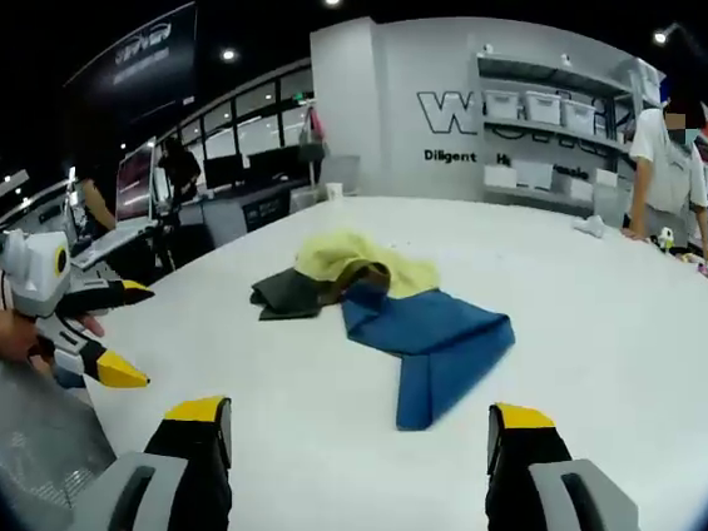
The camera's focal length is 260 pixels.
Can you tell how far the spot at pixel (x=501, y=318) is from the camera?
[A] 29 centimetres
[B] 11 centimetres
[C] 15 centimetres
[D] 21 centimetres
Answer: [A] 29 centimetres
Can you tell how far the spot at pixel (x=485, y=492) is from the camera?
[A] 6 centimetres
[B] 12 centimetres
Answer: [B] 12 centimetres
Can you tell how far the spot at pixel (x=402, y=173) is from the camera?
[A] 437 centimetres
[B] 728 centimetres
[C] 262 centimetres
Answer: [C] 262 centimetres
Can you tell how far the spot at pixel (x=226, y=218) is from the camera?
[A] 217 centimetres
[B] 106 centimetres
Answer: [A] 217 centimetres
